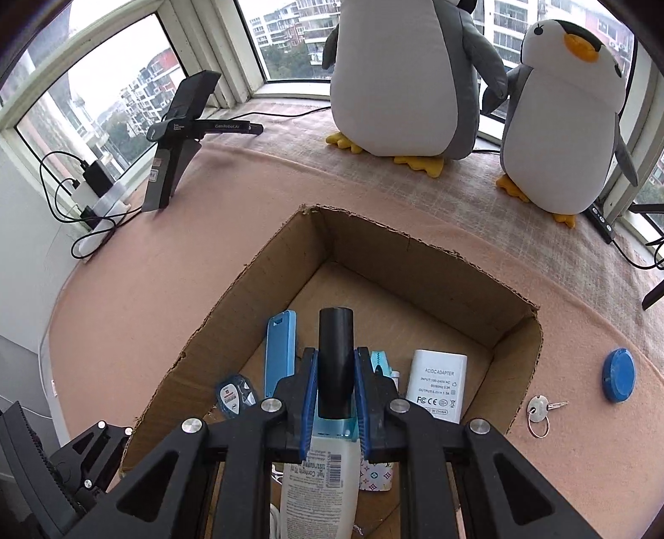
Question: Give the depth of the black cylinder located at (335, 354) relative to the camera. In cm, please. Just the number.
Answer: 11.7

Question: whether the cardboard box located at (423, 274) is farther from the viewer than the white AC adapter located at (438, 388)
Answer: Yes

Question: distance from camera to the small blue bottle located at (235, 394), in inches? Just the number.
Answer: 6.5

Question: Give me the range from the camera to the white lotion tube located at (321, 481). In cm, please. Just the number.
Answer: 11.4

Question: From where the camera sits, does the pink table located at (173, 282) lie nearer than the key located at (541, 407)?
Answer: No

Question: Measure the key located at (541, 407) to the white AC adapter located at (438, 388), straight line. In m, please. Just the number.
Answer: 0.106

